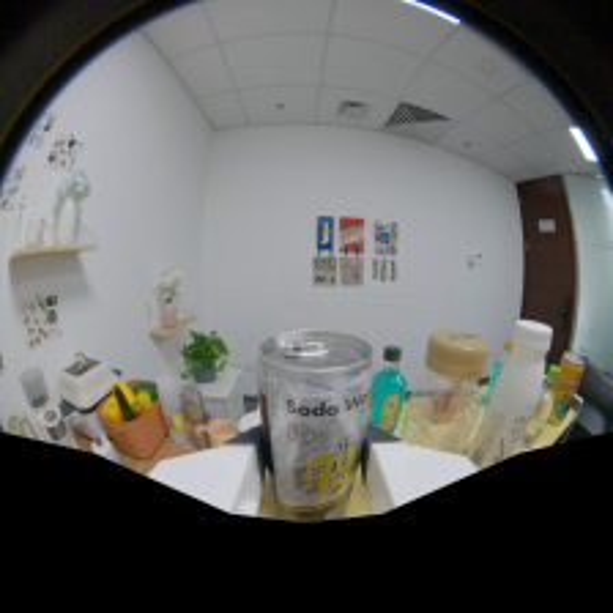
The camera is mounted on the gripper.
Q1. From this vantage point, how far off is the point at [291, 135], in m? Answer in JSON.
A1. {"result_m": 1.66}

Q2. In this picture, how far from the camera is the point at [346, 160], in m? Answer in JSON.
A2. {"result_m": 1.72}

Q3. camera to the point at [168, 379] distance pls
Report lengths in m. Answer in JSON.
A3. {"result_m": 0.55}

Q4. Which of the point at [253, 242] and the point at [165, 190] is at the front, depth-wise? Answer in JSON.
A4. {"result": "point at [165, 190]"}

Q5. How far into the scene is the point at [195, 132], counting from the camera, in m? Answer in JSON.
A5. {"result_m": 1.27}

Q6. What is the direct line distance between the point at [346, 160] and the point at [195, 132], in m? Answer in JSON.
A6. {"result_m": 1.25}

